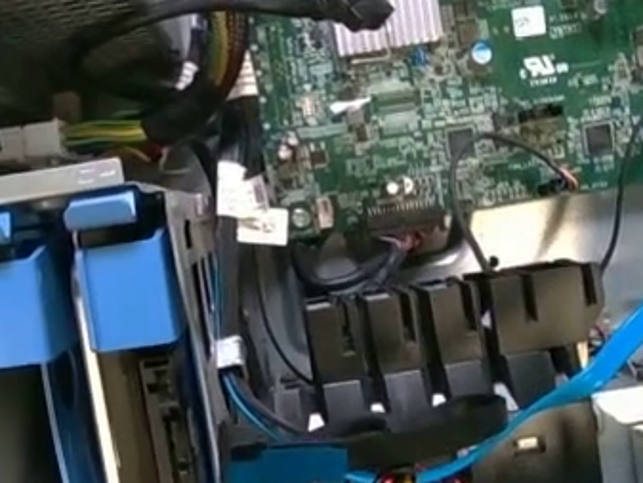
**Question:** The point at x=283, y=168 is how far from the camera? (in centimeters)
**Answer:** 32.3 cm

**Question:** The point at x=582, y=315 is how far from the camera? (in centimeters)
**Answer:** 25.6 cm

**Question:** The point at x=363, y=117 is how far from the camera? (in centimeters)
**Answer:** 32.1 cm

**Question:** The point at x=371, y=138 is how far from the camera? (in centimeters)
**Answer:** 32.4 cm

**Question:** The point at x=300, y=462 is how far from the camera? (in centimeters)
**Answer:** 16.1 cm

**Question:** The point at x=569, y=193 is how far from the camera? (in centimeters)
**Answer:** 32.4 cm

